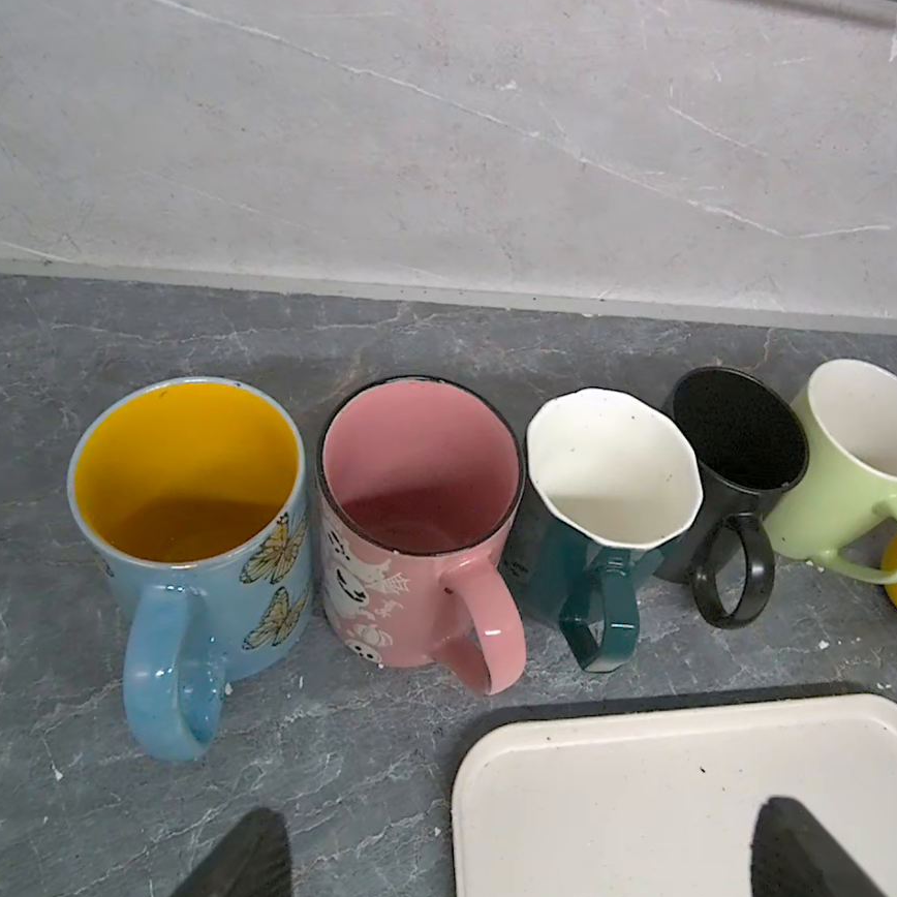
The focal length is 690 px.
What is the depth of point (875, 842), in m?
0.356
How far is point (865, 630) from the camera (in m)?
0.433
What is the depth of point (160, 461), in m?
0.302
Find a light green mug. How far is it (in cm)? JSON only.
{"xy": [837, 502], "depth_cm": 38.8}
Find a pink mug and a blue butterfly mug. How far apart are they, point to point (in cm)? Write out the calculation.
Pink mug: pixel (416, 455), depth ~ 33.7 cm
Blue butterfly mug: pixel (189, 476), depth ~ 31.8 cm
Difference in the image plane ~ 10.2 cm
Depth difference = 33.7 - 31.8 = 1.9 cm
Total distance = sqrt(difference in the image plane**2 + depth difference**2) = sqrt(10.2**2 + 1.9**2) = 10.4 cm
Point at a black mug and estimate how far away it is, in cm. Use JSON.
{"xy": [741, 425], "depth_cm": 40.7}
